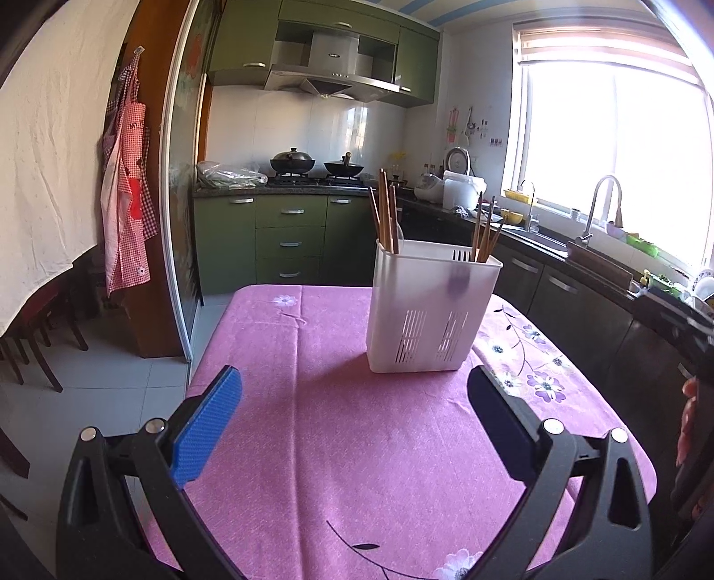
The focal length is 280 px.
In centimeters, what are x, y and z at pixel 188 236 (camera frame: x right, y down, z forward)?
(-100.4, -34.5, 143.3)

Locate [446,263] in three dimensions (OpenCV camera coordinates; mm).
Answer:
(96, -31, 270)

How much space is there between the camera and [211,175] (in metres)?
1.429

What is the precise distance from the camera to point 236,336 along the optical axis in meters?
0.370

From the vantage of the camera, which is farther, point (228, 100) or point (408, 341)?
point (228, 100)

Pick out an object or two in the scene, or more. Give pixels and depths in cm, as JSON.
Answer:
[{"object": "hanging apron", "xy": [127, 214], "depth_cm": 76.8}, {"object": "white plastic utensil holder", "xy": [431, 312], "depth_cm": 29.8}, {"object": "pink tablecloth", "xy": [357, 446], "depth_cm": 23.6}]

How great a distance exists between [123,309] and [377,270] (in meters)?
2.084

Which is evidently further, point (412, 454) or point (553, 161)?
point (553, 161)

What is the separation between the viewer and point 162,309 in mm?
1068

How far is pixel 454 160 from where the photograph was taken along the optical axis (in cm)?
163.0

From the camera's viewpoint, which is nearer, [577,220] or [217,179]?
[577,220]

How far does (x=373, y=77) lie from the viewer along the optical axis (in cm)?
183.4

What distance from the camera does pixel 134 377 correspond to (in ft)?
3.363

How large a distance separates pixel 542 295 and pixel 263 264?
1.617 metres

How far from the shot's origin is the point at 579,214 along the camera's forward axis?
1082mm

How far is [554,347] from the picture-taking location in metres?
0.411

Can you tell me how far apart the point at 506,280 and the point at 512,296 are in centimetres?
7.2

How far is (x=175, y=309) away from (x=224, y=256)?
0.648m
